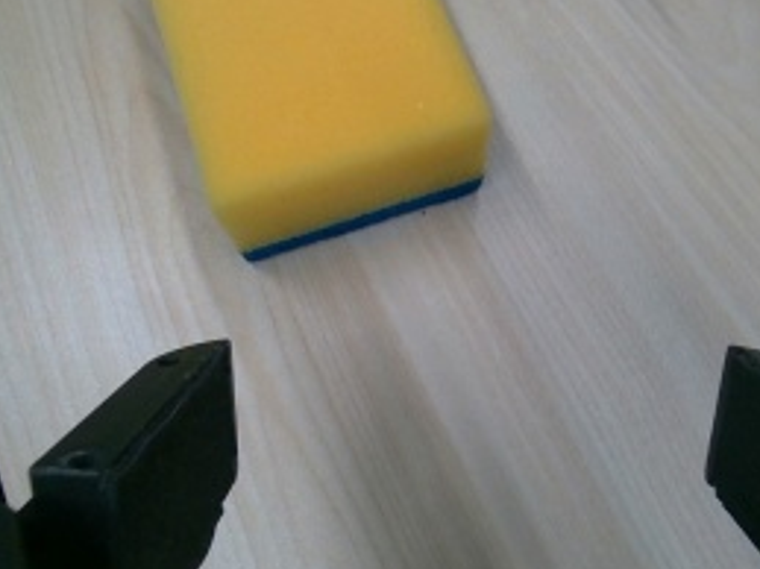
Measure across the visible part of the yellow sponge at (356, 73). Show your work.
True size ≈ 6.7 cm
Edge pixels: (190, 122), (458, 44)
Size in the image = √((458 − 190)² + (122 − 44)²) = 279 px
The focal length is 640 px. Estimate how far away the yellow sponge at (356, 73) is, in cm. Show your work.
Depth = focal length × true size ÷ size in the image = 640 × 6.7 ÷ 279 = 15.4 cm
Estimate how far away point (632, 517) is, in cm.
15.8
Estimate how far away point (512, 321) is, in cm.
17.1
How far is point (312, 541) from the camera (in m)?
0.157
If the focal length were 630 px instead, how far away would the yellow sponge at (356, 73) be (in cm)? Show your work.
Depth = focal length × true size ÷ size in the image = 630 × 6.7 ÷ 279 = 15.1 cm
